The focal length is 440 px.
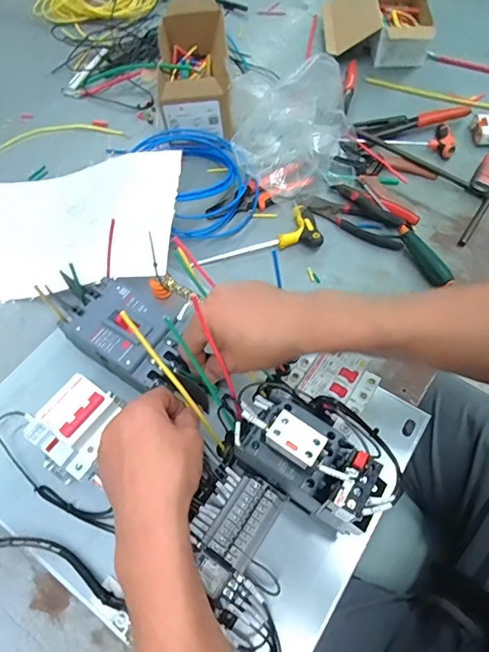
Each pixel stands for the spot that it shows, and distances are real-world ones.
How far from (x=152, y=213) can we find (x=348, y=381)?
12.46 inches

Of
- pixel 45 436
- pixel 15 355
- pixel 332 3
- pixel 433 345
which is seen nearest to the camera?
pixel 433 345

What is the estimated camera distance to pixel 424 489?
58.9cm

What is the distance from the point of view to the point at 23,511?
0.416 metres

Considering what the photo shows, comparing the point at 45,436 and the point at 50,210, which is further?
the point at 50,210

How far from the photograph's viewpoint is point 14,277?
563mm

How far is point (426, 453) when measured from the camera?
58.6 cm

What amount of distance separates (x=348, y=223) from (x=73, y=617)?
0.534 m

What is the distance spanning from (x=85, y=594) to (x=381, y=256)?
49.2 centimetres

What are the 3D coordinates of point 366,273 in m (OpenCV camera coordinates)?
(0.155, -0.067, 0.555)

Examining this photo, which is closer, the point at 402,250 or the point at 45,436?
the point at 45,436

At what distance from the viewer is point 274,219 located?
605 millimetres

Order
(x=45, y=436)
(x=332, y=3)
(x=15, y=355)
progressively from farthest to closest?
1. (x=332, y=3)
2. (x=15, y=355)
3. (x=45, y=436)

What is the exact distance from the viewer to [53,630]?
1.252ft

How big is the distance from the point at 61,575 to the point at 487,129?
2.567ft

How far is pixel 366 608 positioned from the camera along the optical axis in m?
0.495

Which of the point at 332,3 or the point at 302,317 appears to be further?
the point at 332,3

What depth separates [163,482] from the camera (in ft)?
1.029

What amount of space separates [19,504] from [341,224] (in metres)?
0.497

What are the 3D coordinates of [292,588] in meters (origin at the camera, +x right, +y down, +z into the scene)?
(0.087, 0.472, 0.784)

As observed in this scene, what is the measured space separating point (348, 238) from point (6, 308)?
448 millimetres

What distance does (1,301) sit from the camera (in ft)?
1.810

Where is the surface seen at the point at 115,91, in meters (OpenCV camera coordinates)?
(-0.223, -0.406, 0.752)
